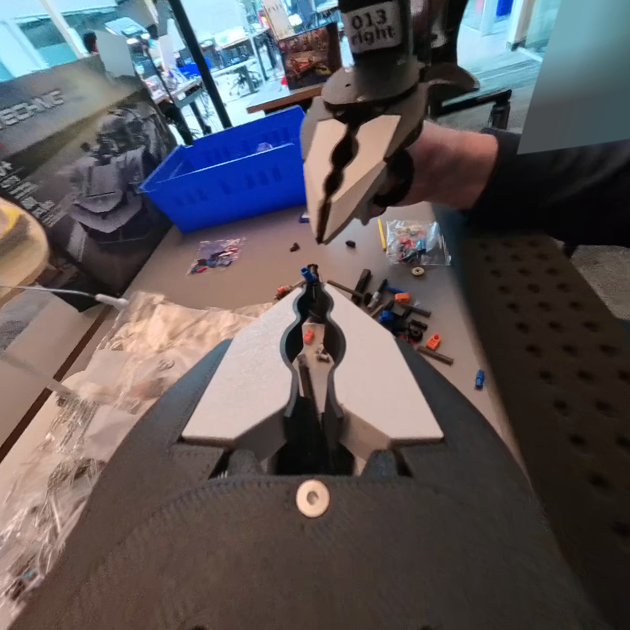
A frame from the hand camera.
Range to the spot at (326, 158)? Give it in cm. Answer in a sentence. The distance from the camera to the spot at (326, 158) comes out to 18.4 cm.
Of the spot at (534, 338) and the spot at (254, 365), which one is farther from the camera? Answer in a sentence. From the camera's viewpoint, the farther of the spot at (254, 365) and the spot at (534, 338) is the spot at (534, 338).
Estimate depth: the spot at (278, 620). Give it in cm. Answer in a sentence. Looking through the camera, the spot at (278, 620) is about 3.7 cm away.
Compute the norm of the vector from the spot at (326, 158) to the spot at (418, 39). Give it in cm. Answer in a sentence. A string stretched from the spot at (326, 158) to the spot at (418, 39) would measure 141.4 cm.
